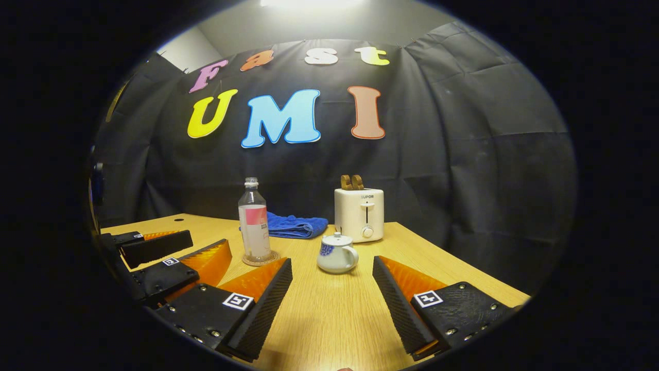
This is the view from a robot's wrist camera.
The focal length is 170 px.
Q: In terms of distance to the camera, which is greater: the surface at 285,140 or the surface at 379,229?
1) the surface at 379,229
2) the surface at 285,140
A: 2)
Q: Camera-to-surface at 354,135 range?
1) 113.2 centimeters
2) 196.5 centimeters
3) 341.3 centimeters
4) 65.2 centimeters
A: 4)
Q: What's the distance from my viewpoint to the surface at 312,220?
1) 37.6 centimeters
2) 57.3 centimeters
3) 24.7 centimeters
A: 2)
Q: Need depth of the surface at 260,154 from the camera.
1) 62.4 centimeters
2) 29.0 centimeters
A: 1)
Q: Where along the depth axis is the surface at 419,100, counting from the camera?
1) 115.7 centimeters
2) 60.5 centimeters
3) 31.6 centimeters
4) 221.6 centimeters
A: 2)
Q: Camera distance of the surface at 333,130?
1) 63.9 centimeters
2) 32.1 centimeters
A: 1)
